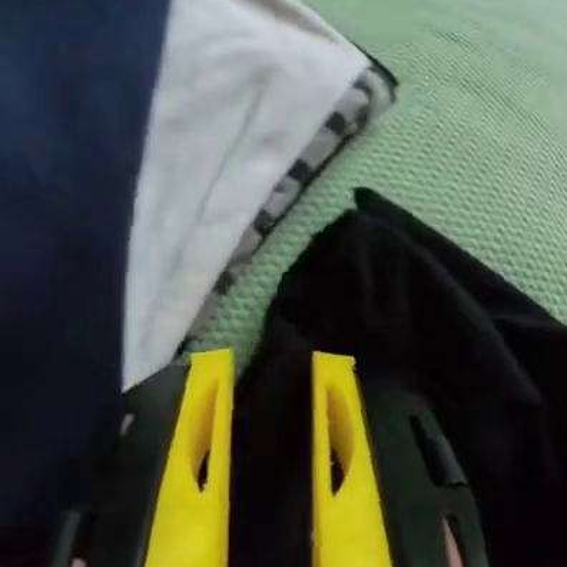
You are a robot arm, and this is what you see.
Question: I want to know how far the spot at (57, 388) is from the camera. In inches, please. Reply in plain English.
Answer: The depth of the spot at (57, 388) is 5 in.

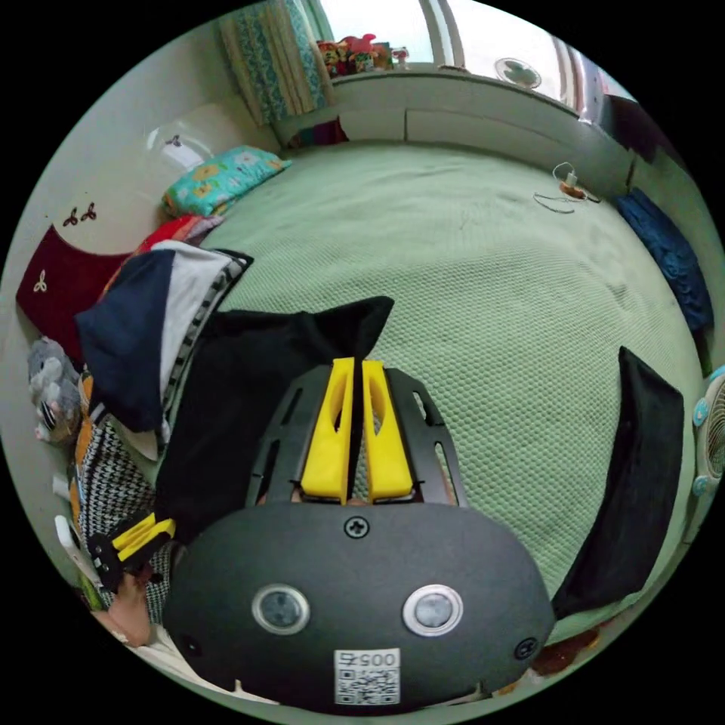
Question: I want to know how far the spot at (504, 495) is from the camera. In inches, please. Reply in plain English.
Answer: The depth of the spot at (504, 495) is 6 in.

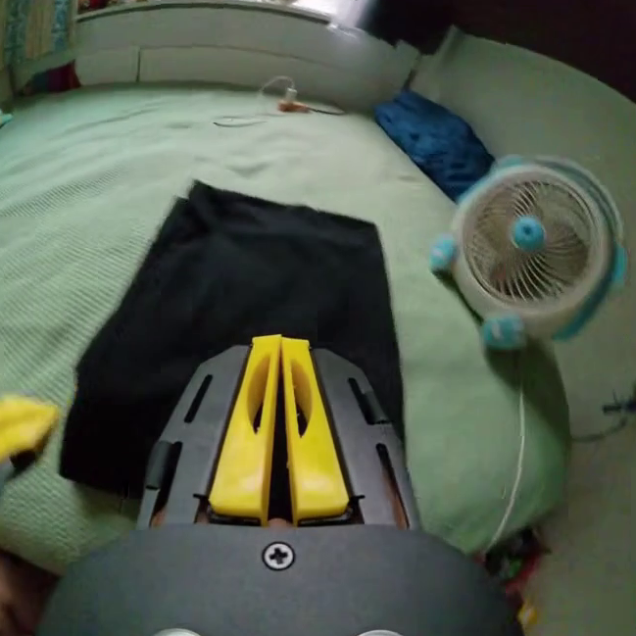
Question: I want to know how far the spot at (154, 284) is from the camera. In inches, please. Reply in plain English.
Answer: The depth of the spot at (154, 284) is 10 in.

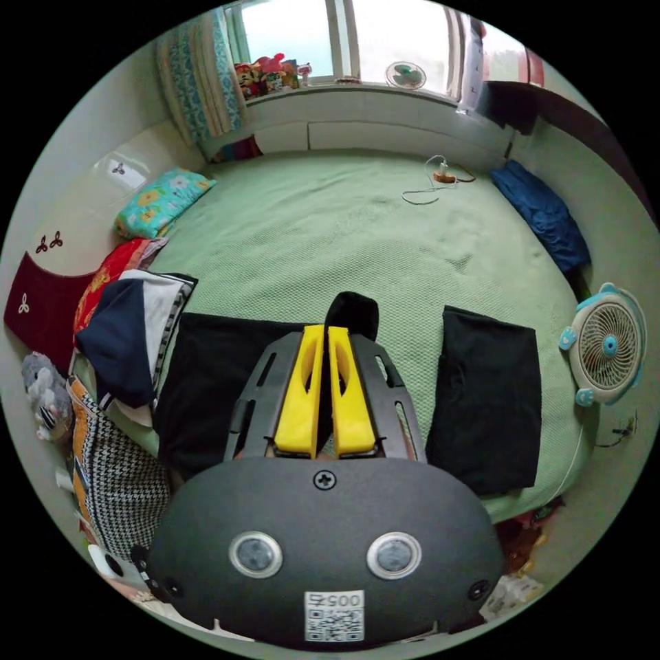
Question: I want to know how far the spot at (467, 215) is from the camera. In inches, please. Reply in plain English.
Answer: The depth of the spot at (467, 215) is 21 in.

